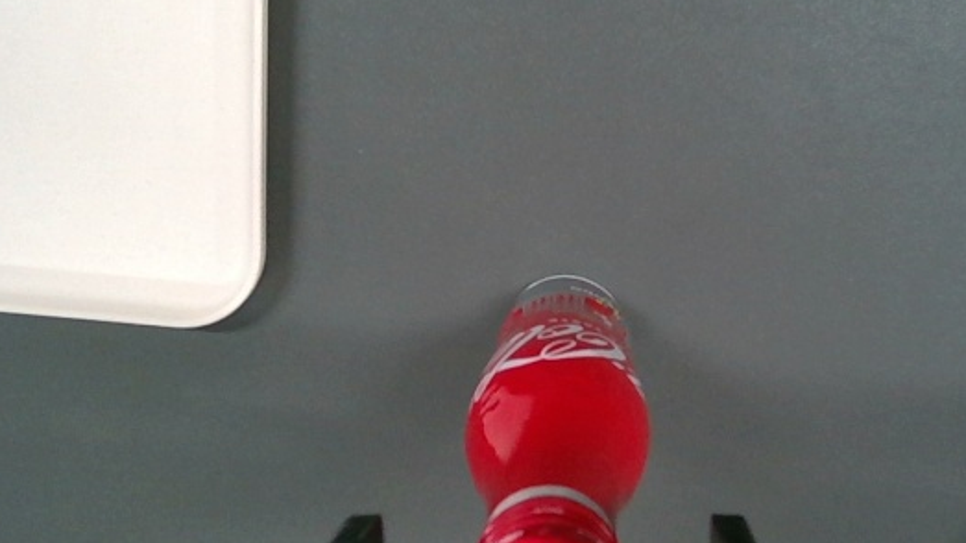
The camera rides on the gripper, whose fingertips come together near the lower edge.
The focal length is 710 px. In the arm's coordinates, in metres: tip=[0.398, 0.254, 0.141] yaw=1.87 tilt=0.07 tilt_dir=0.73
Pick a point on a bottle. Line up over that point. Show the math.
Bottle: at (553, 440)
Spot straight below the gripper: (538, 540)
Error right in the image ~ 0.003 m
Error up in the image ~ 0.017 m
Image right, in the arm's axes = (cos(yaw), sin(yaw)) = (cos(1.87), sin(1.87)) = (-0.295, 0.956)
Image up, in the arm's axes = (-sin(yaw), cos(yaw)) = (-0.956, -0.295)
Move = error right * image right + error up * image up = 0.003 * (-0.295, 0.956) + 0.017 * (-0.956, -0.295) = (-0.017, -0.002) m
New position = tip + move = (0.398, 0.254) + (-0.017, -0.002) = (0.381, 0.252) m
Distance to move = sqrt((-0.017)**2 + (-0.002)**2) = 0.017 m
Lined up already (within 0.02 m)? 0.017 < 0.02, so yes
